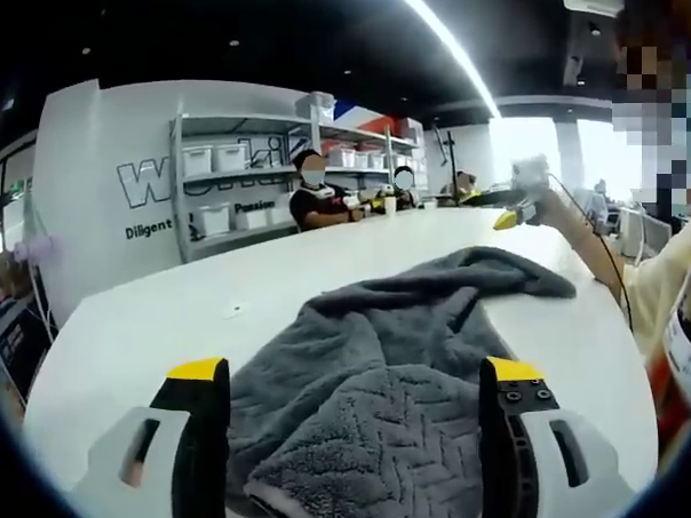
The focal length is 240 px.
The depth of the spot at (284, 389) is 187 millimeters.
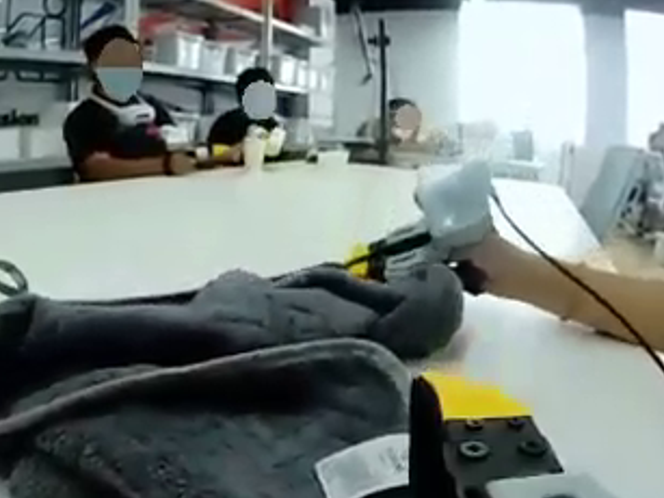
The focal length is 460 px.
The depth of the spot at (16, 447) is 154 millimeters.
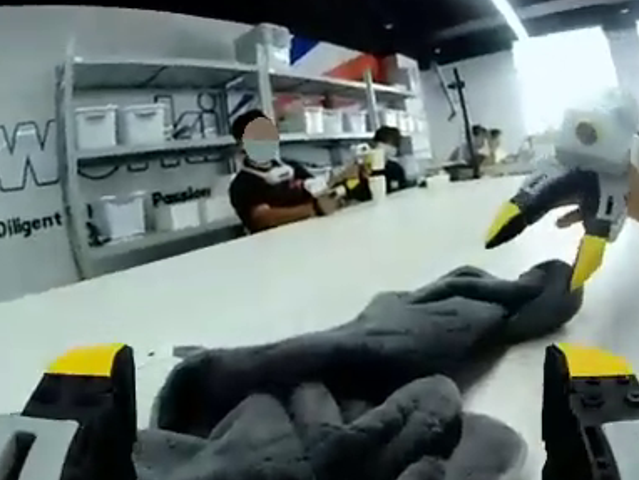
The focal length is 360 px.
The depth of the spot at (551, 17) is 3879 millimeters.
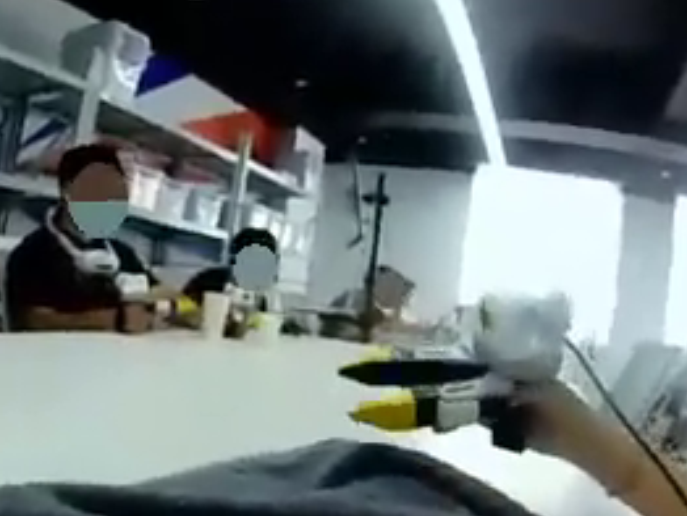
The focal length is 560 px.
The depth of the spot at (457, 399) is 417 millimeters.
